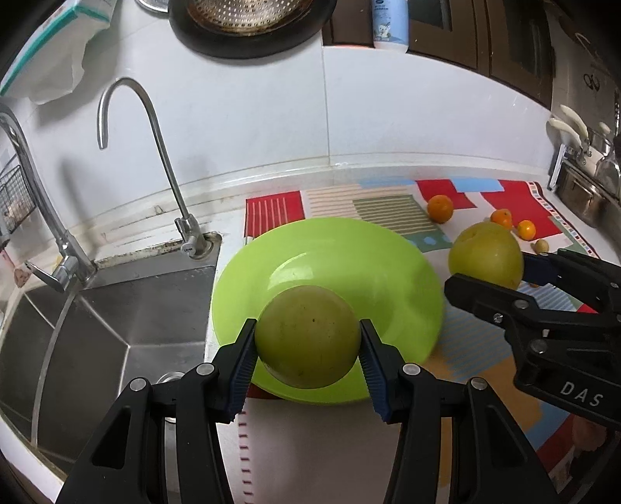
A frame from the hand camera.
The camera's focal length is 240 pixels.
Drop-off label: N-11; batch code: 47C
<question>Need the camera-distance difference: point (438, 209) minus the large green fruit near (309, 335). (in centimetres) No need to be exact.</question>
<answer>About 21 cm further away.</answer>
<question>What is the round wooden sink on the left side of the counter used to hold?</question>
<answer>The sink is metal and rectangular, not round and wooden.</answer>
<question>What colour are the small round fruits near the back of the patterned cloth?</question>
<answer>Orange</answer>
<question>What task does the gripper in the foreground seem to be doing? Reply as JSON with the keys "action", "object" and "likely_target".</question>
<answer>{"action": "holding and moving", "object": "round green fruit", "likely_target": "plate"}</answer>
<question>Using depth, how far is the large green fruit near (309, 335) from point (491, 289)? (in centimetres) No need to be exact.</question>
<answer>Straight line: 9 cm.</answer>
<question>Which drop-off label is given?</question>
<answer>N-11</answer>
